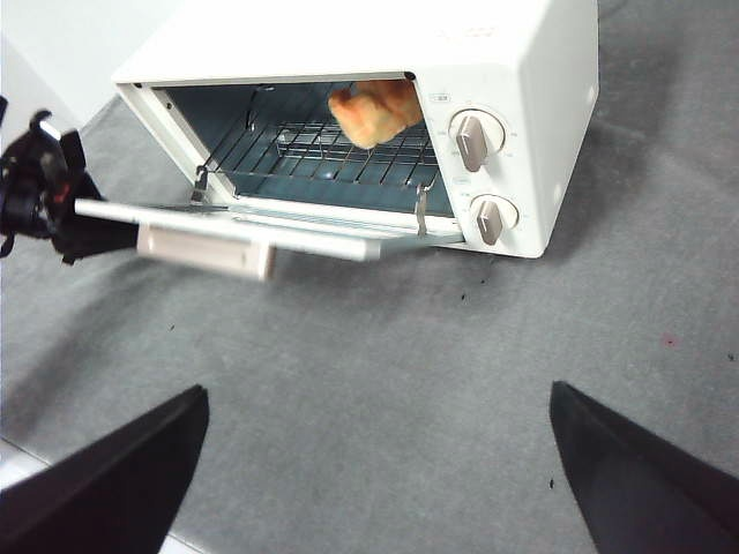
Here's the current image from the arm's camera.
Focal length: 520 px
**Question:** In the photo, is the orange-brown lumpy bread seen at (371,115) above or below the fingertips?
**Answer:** In the photo, the orange-brown lumpy bread seen at (371,115) is above the fingertips.

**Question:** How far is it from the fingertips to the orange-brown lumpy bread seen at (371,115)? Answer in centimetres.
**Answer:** I estimate 31.5cm.

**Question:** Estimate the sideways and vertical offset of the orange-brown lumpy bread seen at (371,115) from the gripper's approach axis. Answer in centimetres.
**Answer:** Shift 0.6cm to the left and 4.2cm up.

